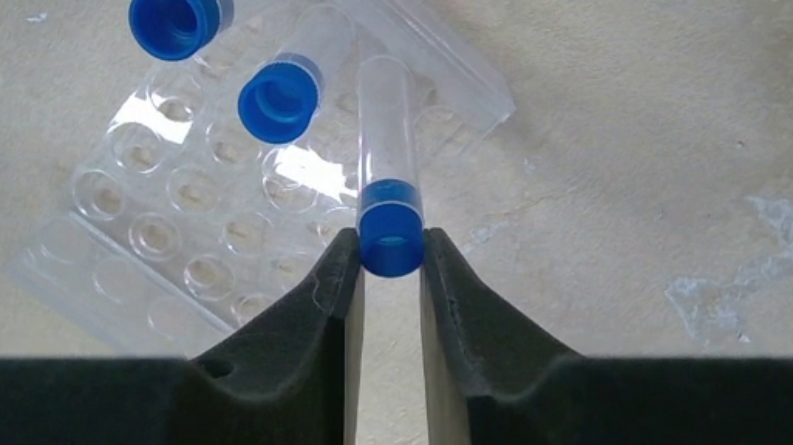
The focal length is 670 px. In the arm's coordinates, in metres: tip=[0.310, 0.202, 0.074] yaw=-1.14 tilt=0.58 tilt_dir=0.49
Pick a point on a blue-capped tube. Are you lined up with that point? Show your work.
Blue-capped tube: at (187, 6)
Where the gripper would land: (401, 155)
Offset right in the picture ≈ -0.032 m
Offset up in the picture ≈ 0.052 m
Picture right, in the arm's axes = (cos(yaw), sin(yaw)) = (cos(-1.14), sin(-1.14)) = (0.418, -0.909)
Picture up, in the arm's axes = (-sin(yaw), cos(yaw)) = (0.909, 0.418)
Move = offset right · picture right + offset up · picture up = -0.032 · (0.418, -0.909) + 0.052 · (0.909, 0.418) = (0.034, 0.051) m
New position = tip + move = (0.310, 0.202) + (0.034, 0.051) = (0.344, 0.253) m
Length of the move = √(0.034² + 0.051²) = 0.061 m
Lined up (within 0.02 m)? 0.061 ≥ 0.02, so no
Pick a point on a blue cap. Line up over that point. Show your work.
Blue cap: at (279, 95)
Where the gripper would land: (401, 155)
Offset right in the picture ≈ -0.018 m
Offset up in the picture ≈ 0.037 m
Picture right, in the arm's axes = (cos(yaw), sin(yaw)) = (cos(-1.14), sin(-1.14)) = (0.418, -0.909)
Picture up, in the arm's axes = (-sin(yaw), cos(yaw)) = (0.909, 0.418)
Move = offset right · picture right + offset up · picture up = -0.018 · (0.418, -0.909) + 0.037 · (0.909, 0.418) = (0.026, 0.032) m
New position = tip + move = (0.310, 0.202) + (0.026, 0.032) = (0.336, 0.234) m
Length of the move = √(0.026² + 0.032²) = 0.041 m
Lined up before the move (within 0.02 m)? 0.041 ≥ 0.02, so no
